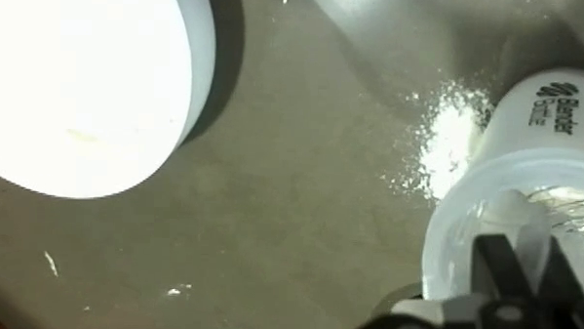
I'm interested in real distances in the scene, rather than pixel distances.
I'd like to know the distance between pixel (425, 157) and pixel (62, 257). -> 25.9cm
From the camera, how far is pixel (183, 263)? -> 46.0cm
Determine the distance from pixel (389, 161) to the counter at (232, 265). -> 12.8cm
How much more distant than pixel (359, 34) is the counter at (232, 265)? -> 9.0cm
